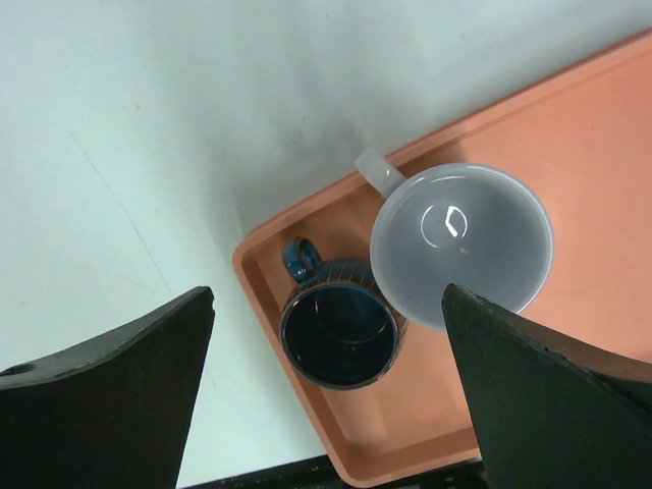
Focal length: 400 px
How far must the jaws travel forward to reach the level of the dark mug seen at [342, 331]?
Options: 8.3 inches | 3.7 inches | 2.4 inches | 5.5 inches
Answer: 2.4 inches
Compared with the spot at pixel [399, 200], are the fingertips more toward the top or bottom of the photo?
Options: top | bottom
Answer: bottom
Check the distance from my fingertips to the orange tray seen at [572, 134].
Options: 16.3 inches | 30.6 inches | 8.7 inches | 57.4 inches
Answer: 8.7 inches
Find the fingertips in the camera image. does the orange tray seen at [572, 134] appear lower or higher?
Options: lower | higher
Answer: higher
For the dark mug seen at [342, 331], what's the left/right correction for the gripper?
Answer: 0.4 inches right
